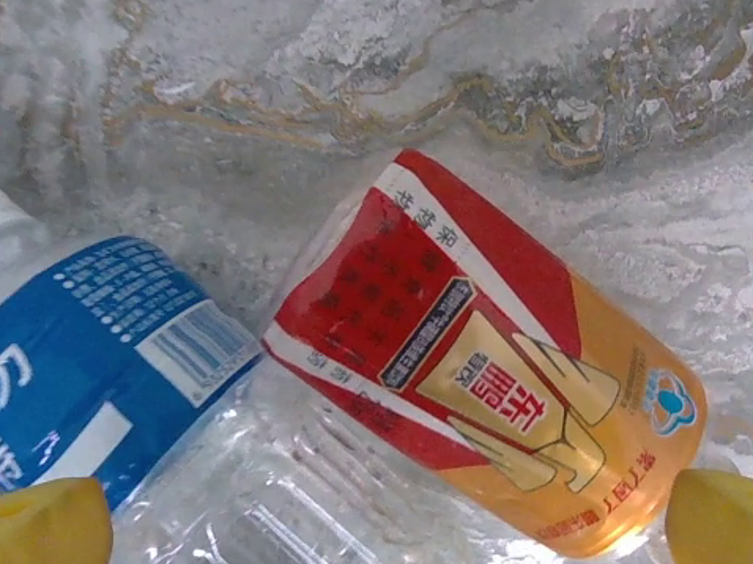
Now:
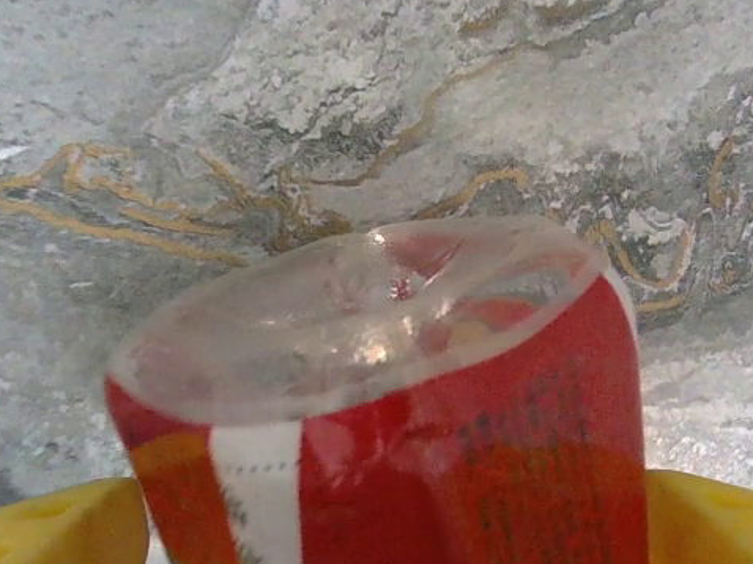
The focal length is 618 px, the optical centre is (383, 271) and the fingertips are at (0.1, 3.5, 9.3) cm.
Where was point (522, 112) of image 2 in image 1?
[483, 45]
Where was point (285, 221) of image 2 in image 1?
[343, 117]
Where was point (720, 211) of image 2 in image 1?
[619, 97]
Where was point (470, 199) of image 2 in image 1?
[455, 98]
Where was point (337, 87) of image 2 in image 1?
[371, 38]
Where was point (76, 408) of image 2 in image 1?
[218, 240]
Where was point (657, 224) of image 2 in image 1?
[577, 108]
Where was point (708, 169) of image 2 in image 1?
[606, 71]
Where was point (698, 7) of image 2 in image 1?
out of view
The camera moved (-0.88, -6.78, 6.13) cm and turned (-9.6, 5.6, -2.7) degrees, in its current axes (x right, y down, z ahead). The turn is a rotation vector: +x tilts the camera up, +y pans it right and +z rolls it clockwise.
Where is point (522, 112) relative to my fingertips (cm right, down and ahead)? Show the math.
Same point in image 1: (483, 45)
Lens distortion: small
Corrected for the turn = (483, 45) rotated by (9.6, -5.6, 2.7) degrees = (441, -74)
Shift in y = -74 - 112 = -186 px
Pixels from centre = -74 - 271 = -345 px
Depth = (focal length * move down - pixels from centre * move ahead) / shift = (618 * (-6.78) - (-345) * 6.13) / (-186) = (-4190.04 - (-2114.85)) / (-186) = -2075.19 / (-186) = 11.2 cm
Right of the camera = (x - centre x) * depth / focal length = (522 - 383) * 11.2 / 618 = 2.5 cm
Down from the camera = (y - centre y) * depth / focal length = (112 - 271) * 11.2 / 618 = -2.9 cm
From the fingertips = (right, down, depth) - fingertips = (2.5, -2.9, 11.2) - (0.1, 3.5, 9.3) = (2.4, -6.4, 1.9) cm
Is that point where the fingertips would close? no
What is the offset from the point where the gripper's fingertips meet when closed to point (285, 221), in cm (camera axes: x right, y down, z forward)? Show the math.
Same point in image 1: (343, 117)
Lens distortion: small
Corrected for the turn = (343, 117) rotated by (9.6, -5.6, 2.7) degrees = (288, -5)
Shift in y = -5 - 221 = -226 px
Pixels from centre = -5 - 271 = -276 px
Depth = (focal length * move down - pixels from centre * move ahead) / shift = (618 * (-6.78) - (-276) * 6.13) / (-226) = (-4190.04 - (-1691.88)) / (-226) = -2498.16 / (-226) = 11.1 cm
Right of the camera = (x - centre x) * depth / focal length = (285 - 383) * 11.1 / 618 = -1.8 cm
Down from the camera = (y - centre y) * depth / focal length = (221 - 271) * 11.1 / 618 = -0.9 cm
From the fingertips = (right, down, depth) - fingertips = (-1.8, -0.9, 11.1) - (0.1, 3.5, 9.3) = (-1.9, -4.4, 1.8) cm
Is that point where the fingertips would close? no
